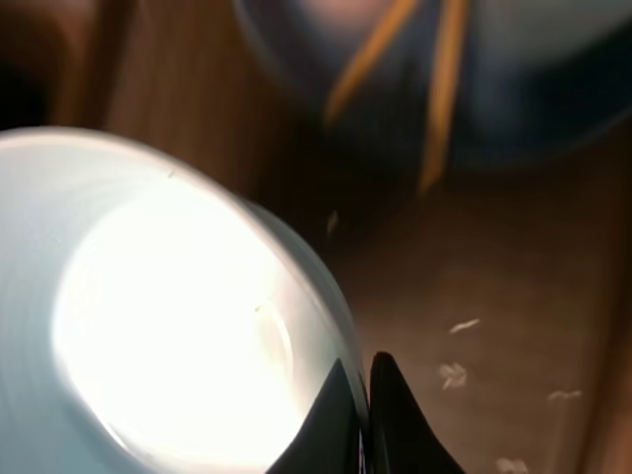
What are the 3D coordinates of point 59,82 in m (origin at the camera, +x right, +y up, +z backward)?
(-0.143, 0.087, -0.250)

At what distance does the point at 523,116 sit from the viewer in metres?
0.21

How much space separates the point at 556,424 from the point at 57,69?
1.074ft

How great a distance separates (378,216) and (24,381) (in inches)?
6.20

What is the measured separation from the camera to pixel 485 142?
210mm

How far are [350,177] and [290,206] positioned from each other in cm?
3.5

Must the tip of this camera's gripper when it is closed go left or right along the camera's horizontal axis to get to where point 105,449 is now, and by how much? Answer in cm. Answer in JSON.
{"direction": "left", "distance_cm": 8.1}

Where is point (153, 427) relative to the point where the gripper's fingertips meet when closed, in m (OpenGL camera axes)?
(-0.065, -0.032, -0.060)

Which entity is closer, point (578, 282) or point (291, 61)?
point (578, 282)

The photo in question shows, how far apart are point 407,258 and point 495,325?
0.06 m

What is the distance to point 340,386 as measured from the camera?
0.08m

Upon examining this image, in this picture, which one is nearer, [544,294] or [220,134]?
[544,294]

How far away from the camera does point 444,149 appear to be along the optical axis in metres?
0.21

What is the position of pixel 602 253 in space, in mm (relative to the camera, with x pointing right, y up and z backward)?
(141, -8, -199)

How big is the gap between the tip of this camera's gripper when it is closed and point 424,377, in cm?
13.3

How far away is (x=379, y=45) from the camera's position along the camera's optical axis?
22.0cm

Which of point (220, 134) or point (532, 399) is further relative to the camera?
point (220, 134)

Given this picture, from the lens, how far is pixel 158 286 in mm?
148

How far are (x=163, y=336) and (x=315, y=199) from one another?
105mm

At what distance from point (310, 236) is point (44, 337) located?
0.393ft

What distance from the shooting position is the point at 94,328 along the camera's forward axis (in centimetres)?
15.2

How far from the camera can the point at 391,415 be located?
0.213 ft

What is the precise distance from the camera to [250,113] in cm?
23.1

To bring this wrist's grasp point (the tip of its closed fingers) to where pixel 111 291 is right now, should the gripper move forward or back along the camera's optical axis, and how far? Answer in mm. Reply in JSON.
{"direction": "forward", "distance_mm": 55}

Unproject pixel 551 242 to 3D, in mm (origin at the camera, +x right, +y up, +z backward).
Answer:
(117, -3, -203)
